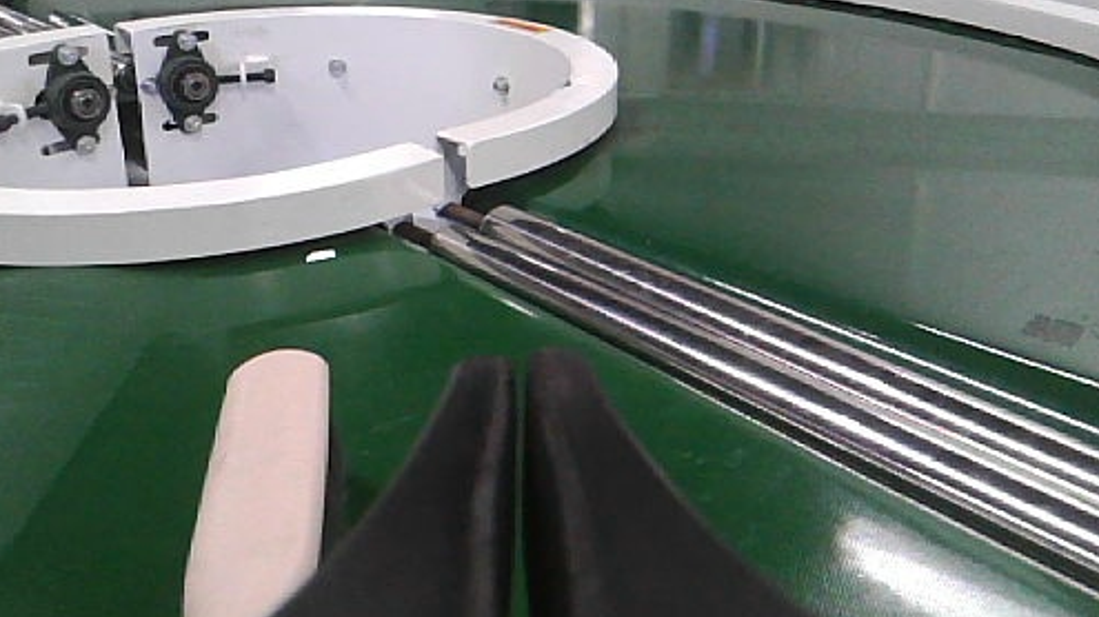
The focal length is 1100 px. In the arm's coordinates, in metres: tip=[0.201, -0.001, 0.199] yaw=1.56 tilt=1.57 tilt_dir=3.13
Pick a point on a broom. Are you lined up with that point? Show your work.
Broom: pixel (258, 520)
Going straight down, the gripper lands at: (514, 433)
Error right in the picture ~ -0.071 m
Error up in the picture ~ 0.156 m (measured parallel to the ground, though from here the point appears below the landing spot)
Picture right, in the arm's axes = (cos(yaw), sin(yaw)) = (cos(1.56), sin(1.56)) = (0.011, 1.000)
Picture up, in the arm's axes = (-sin(yaw), cos(yaw)) = (-1.000, 0.011)
Move = error right * picture right + error up * picture up = -0.071 * (0.011, 1.000) + 0.156 * (-1.000, 0.011) = (-0.157, -0.069) m
New position = tip + move = (0.201, -0.001) + (-0.157, -0.069) = (0.044, -0.070) m
Length of the move = sqrt((-0.157)**2 + (-0.069)**2) = 0.171 m
Lined up (within 0.02 m)? 0.171 >= 0.02, so no
